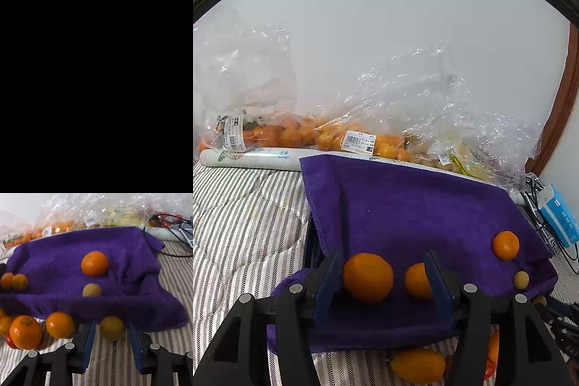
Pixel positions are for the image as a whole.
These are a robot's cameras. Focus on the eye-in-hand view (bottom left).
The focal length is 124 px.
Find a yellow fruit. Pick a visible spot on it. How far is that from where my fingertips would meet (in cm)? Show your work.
Where the fingertips would meet: at (113, 325), depth ≈ 12.9 cm
Yellow fruit: at (112, 328), depth ≈ 11.5 cm
Ahead = object depth - fingertip depth = 11.5 - 12.9 = -1.4 cm
Right of the fingertips ≈ 0.0 cm
Down from the fingertips ≈ -0.1 cm
Distance = √(ahead² + right² + down²) = √((-1.4)² + 0.0² + (-0.1)²) = 1.4 cm
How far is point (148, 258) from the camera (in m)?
0.155
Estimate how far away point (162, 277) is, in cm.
18.8
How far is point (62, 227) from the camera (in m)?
0.332
